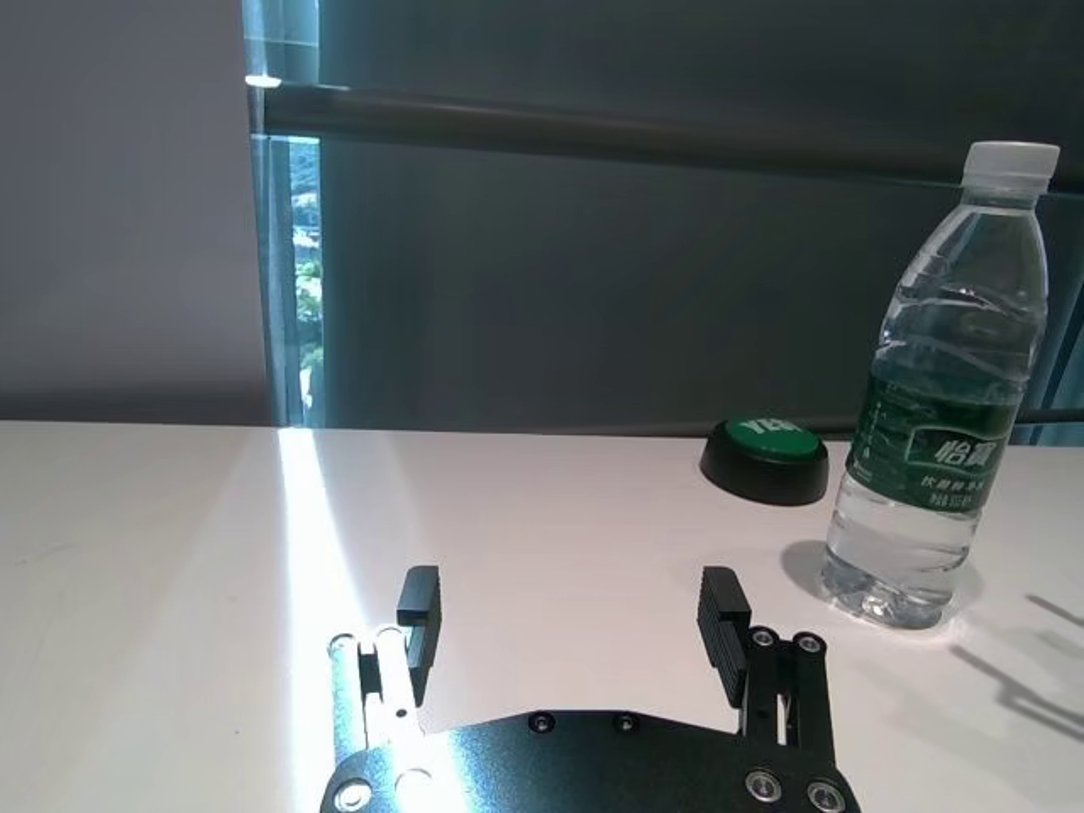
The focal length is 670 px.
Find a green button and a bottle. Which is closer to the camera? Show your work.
Green button: at (776, 439), depth ≈ 45.2 cm
Bottle: at (966, 320), depth ≈ 27.4 cm
Comparison: 27.4 < 45.2
Closer: bottle
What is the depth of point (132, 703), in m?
0.25
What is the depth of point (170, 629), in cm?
29.2
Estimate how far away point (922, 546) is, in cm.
30.5
